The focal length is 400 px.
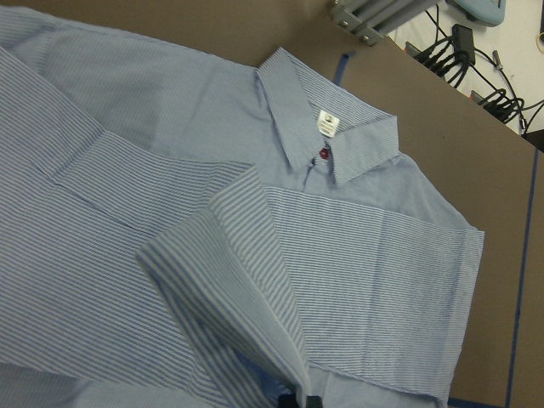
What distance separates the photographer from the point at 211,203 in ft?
0.658

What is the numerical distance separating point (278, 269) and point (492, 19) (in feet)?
2.606

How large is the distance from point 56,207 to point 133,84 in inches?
4.65

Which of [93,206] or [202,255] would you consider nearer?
[202,255]

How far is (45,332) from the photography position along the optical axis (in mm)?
277

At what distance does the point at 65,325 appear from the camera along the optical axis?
0.932 feet

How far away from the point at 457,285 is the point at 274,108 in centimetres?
31.3

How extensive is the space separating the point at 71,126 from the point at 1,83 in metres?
0.053

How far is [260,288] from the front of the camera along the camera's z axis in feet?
0.596

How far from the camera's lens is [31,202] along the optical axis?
284mm

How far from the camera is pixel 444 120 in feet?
1.742

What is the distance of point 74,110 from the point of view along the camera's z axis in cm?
30.5

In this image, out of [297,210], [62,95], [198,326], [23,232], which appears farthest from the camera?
[297,210]

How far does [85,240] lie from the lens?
0.974 feet

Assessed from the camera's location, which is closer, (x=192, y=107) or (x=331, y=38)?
(x=192, y=107)

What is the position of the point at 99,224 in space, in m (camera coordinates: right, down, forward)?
(-0.133, 0.014, 0.303)

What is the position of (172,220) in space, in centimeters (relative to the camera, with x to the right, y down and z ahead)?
(-8.4, 1.2, 33.2)

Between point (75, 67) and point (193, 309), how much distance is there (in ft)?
0.793

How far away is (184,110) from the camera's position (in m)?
0.350

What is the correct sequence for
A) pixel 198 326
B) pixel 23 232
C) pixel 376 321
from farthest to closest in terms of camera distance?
1. pixel 376 321
2. pixel 23 232
3. pixel 198 326

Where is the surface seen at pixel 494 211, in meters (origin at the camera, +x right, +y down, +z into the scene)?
(0.318, 0.007, 0.567)

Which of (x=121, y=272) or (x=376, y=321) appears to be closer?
(x=121, y=272)

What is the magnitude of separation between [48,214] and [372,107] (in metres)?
0.353
